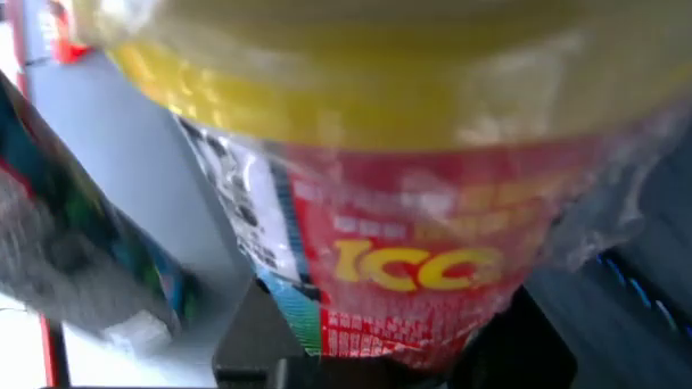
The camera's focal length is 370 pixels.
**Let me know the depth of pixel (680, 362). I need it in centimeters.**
around 20.5 centimeters

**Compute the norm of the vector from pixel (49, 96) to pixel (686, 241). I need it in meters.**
around 0.575 meters

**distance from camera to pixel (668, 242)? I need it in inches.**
around 8.0 inches

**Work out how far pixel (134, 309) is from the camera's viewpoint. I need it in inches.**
around 8.1 inches

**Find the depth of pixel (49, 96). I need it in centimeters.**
around 41.3 centimeters

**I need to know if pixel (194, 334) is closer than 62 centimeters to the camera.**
yes

